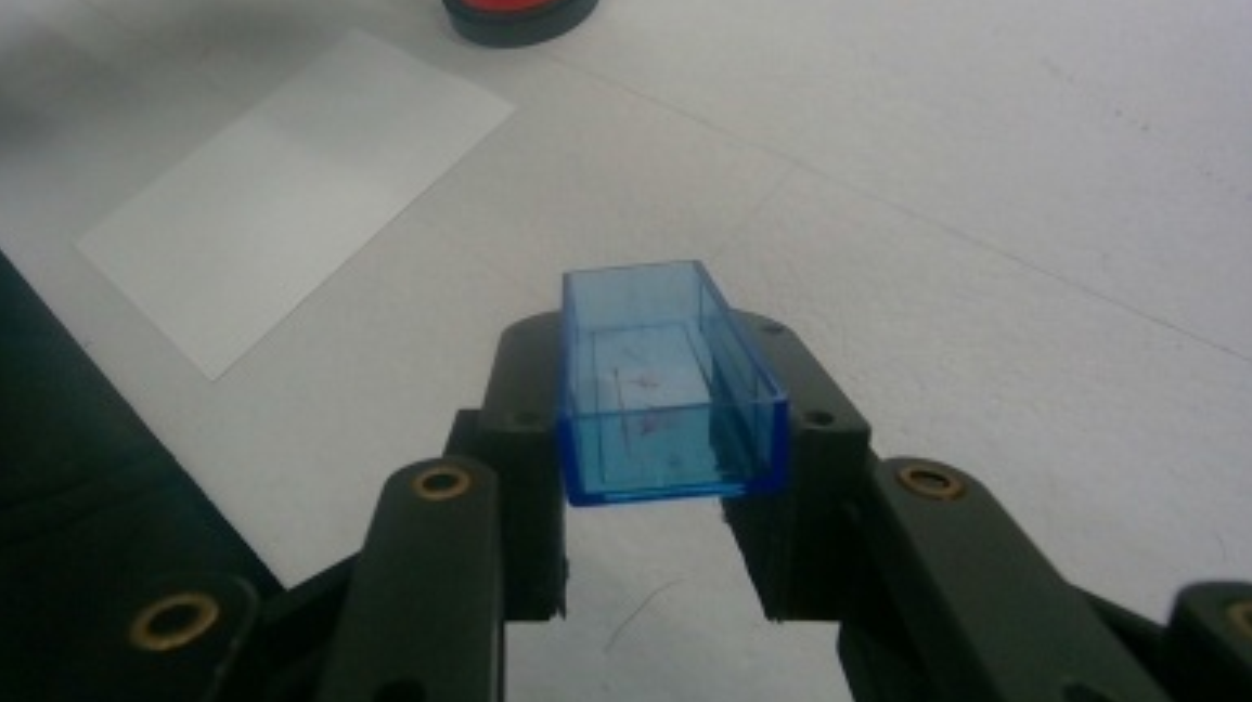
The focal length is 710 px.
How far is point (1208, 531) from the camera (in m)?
0.159
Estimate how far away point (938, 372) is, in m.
0.189
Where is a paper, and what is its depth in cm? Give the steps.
Position in the image: (222, 245)
Opposite edges: (148, 309), (423, 62)
Apparent size = √((423 − 148)² + (309 − 62)²) = 370 px
Physical size ≈ 14.5 cm
Distance = focal length × physical size / apparent size = 710 × 14.5 / 370 = 27.8 cm
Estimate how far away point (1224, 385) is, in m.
0.175
